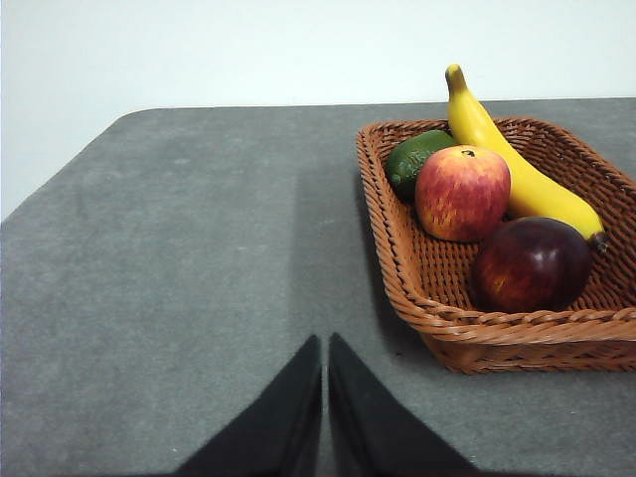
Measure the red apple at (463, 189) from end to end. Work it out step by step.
True size ~ 7.2 cm
Edges: (463, 145), (463, 240)
Size in the image = 240 - 145 = 95 px
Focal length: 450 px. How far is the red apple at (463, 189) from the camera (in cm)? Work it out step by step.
Depth = focal length * true size / size in the image = 450 * 7.2 / 95 = 34.1 cm
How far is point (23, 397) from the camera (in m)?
0.246
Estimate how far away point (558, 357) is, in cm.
24.2
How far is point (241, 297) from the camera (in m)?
0.316
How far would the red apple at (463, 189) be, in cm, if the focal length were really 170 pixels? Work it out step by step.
Depth = focal length * true size / size in the image = 170 * 7.2 / 95 = 12.9 cm
